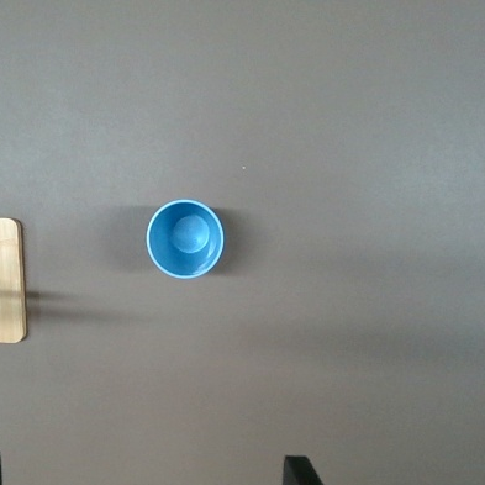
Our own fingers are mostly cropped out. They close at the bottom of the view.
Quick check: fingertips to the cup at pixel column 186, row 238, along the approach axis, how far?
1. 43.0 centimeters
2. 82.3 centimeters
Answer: 1
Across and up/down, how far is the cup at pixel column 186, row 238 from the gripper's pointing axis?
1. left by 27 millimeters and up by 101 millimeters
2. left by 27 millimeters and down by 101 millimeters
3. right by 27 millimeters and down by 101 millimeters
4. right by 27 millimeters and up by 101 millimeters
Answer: 4
